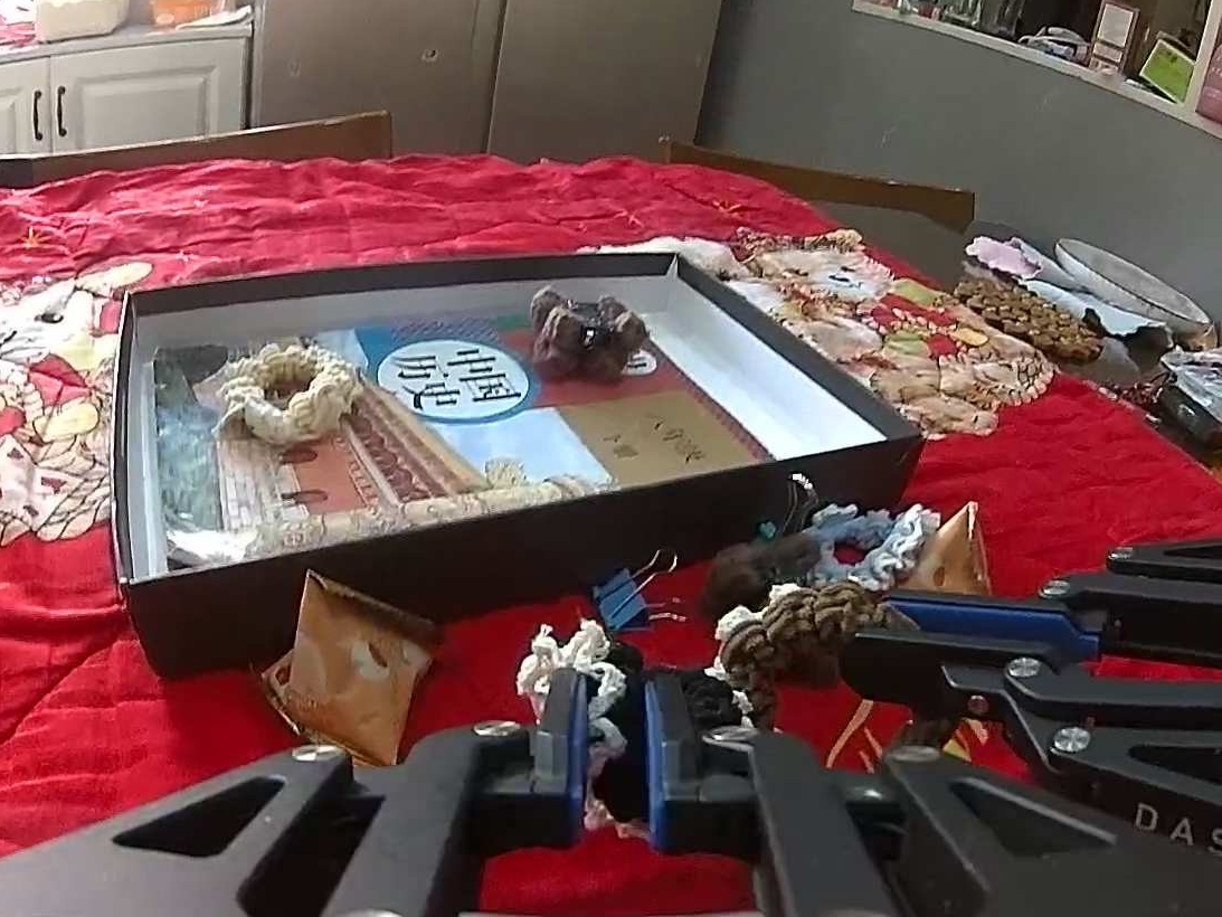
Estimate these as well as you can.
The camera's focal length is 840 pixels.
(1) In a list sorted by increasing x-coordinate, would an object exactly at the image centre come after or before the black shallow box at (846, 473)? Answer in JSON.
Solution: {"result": "before"}
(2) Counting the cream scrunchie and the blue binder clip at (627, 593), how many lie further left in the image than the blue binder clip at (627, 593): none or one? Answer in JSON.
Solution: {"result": "one"}
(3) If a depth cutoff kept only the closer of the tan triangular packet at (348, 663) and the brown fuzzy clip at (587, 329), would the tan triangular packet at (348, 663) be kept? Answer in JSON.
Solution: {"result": "yes"}
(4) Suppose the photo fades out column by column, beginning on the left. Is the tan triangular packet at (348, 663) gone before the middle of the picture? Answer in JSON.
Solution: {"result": "yes"}
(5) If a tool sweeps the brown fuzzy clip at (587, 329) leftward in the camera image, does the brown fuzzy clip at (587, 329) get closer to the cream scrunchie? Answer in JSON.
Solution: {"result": "yes"}
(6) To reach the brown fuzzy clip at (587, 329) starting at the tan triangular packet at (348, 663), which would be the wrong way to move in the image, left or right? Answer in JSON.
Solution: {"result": "left"}
